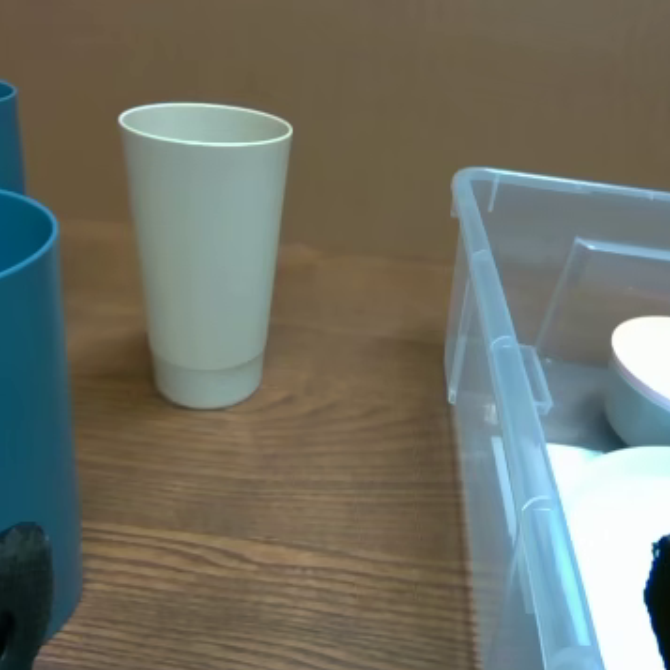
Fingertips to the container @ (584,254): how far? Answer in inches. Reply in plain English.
It's 15.0 inches.

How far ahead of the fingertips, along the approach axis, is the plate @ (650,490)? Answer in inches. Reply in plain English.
Approx. 7.1 inches.

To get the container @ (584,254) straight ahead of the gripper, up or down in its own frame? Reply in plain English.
It's down.

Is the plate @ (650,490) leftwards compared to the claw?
No

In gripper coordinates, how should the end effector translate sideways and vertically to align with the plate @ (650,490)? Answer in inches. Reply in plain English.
The gripper should go 6.1 inches right and 5.5 inches down.

